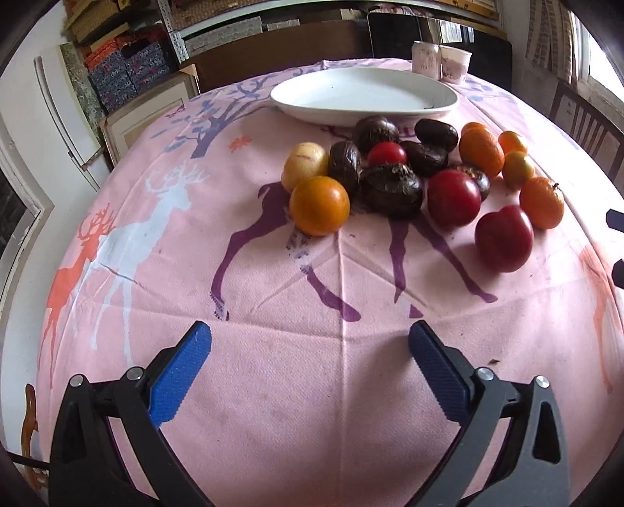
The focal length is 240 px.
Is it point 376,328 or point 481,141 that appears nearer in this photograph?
point 376,328

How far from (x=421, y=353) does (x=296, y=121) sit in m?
0.283

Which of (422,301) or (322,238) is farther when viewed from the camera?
(322,238)

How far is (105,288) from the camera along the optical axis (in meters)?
0.161

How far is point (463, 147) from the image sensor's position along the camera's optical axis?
0.157 m

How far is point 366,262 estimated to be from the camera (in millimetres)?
141

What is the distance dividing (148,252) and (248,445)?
0.173 metres

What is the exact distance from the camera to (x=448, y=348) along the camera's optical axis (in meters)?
0.079

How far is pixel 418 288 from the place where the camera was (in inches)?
4.90

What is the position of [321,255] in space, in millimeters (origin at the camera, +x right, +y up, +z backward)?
(8, 1, -149)

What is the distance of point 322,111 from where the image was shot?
199 millimetres

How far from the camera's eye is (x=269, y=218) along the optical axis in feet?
0.575

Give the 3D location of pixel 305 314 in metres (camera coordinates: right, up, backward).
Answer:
(-0.002, -0.031, -0.128)

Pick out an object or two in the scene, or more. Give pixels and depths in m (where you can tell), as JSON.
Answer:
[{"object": "dark brown fruit", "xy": [391, 189], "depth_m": 0.144}, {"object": "yellow fruit", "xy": [304, 160], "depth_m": 0.152}, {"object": "empty white plate", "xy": [363, 98], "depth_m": 0.288}, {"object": "orange fruit", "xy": [319, 205], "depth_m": 0.135}, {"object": "chair", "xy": [585, 129]}]

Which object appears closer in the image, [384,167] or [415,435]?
[415,435]

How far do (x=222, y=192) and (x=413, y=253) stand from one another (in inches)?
6.66

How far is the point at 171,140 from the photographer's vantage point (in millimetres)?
329

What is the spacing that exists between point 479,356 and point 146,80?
1590 mm
